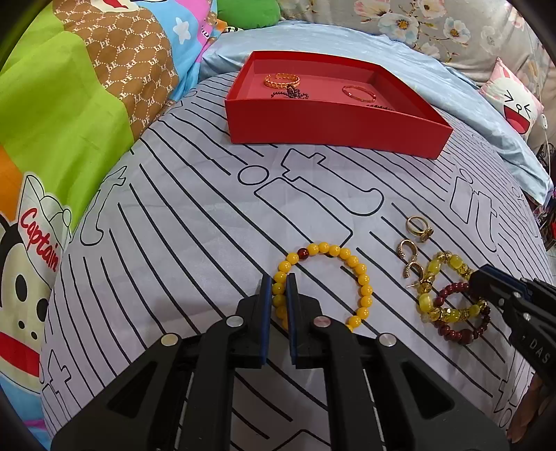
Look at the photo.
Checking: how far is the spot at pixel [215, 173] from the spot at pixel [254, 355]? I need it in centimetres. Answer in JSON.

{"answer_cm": 15}

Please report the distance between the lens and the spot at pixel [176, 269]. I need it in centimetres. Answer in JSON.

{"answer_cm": 13}

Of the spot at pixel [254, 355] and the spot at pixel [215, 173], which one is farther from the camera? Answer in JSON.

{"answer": "spot at pixel [215, 173]"}

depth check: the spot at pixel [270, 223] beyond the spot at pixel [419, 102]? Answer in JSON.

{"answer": false}

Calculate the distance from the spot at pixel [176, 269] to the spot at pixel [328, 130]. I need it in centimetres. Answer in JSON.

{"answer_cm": 17}

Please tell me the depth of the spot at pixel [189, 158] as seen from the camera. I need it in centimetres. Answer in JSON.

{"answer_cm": 19}

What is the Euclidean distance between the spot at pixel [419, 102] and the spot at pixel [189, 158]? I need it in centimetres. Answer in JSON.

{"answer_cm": 30}

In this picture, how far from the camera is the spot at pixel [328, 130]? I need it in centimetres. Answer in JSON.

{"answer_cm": 18}

